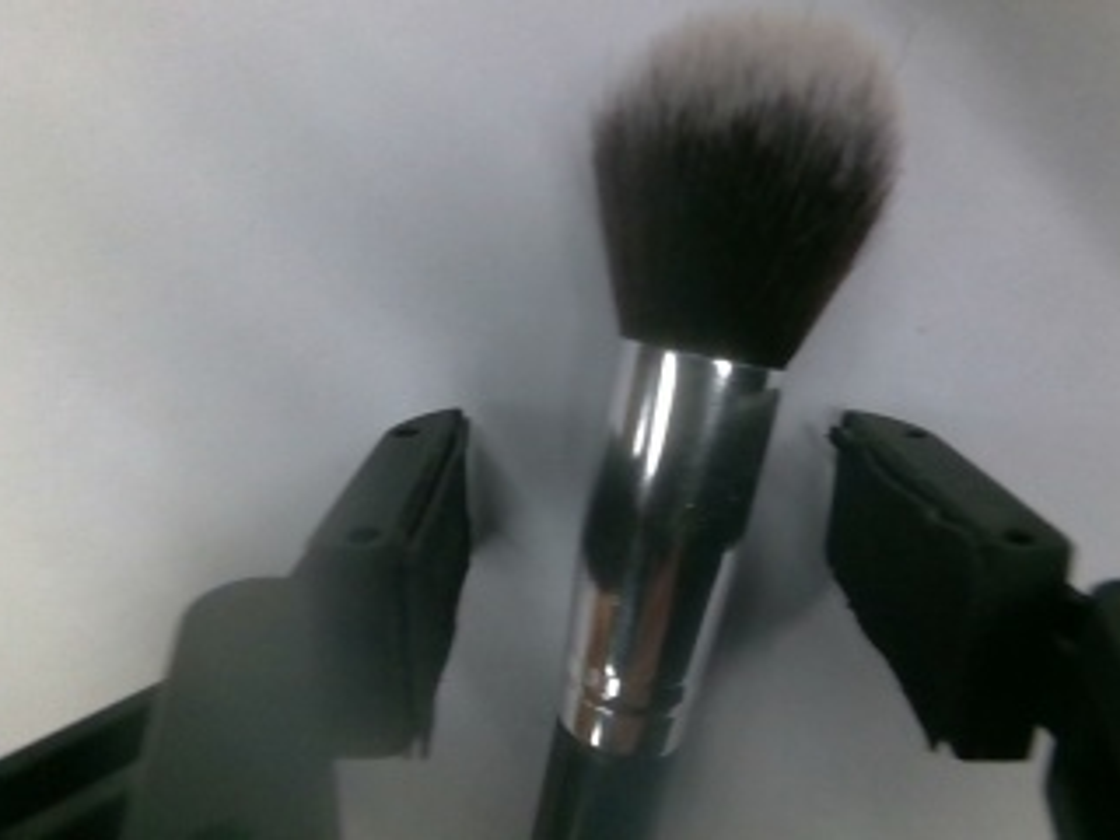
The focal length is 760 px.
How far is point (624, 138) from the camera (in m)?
0.085
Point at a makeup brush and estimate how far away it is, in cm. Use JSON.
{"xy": [747, 138], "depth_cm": 7.7}
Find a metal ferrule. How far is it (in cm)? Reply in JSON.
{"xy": [694, 400], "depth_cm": 8.9}
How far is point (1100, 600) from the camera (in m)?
0.064
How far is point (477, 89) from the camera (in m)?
0.101
